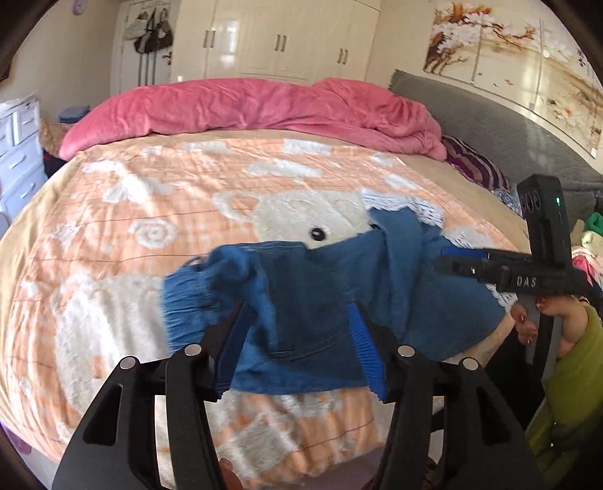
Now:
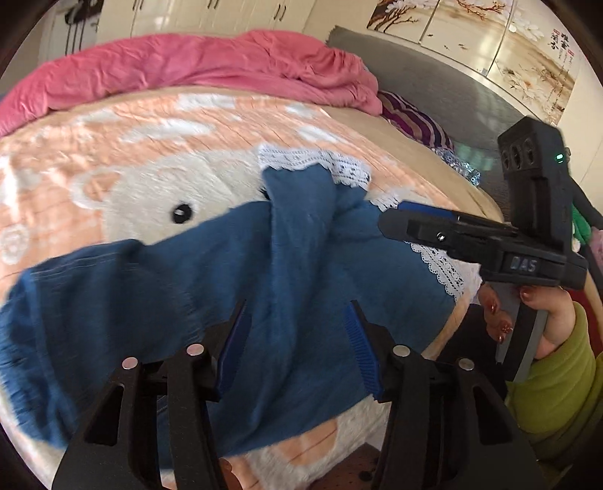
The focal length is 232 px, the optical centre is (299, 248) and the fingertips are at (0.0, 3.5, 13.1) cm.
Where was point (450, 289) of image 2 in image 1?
[502, 302]
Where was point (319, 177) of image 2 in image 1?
[408, 217]
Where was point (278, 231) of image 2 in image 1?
[392, 249]
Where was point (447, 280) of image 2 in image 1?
[499, 295]
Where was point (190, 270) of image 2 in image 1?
[345, 267]
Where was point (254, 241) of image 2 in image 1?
[378, 254]
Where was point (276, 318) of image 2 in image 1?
[396, 302]
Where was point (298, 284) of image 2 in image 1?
[406, 286]
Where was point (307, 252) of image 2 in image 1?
[409, 266]
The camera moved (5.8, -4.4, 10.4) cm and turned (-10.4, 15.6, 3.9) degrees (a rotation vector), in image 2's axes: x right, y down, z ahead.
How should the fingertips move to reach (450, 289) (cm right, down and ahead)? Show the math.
Same point in image 1: (502, 302)
Lens distortion: too large to triangulate
Estimated depth ≈ 26.3 cm
Right of the camera ≈ 20.7 cm
Down from the camera ≈ 5.6 cm
From the fingertips = (right, down, depth) − fingertips = (20.7, 5.6, 26.3) − (0.0, 3.5, 13.1) = (20.7, 2.1, 13.2) cm
Between the fingers? no
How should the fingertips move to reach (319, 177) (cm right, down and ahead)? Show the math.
Same point in image 1: (408, 217)
Lens distortion: too large to triangulate
Estimated depth ≈ 30.2 cm
Right of the camera ≈ 2.7 cm
Down from the camera ≈ -9.5 cm
From the fingertips = (right, down, depth) − fingertips = (2.7, -9.5, 30.2) − (0.0, 3.5, 13.1) = (2.7, -13.0, 17.1) cm
Between the fingers? no
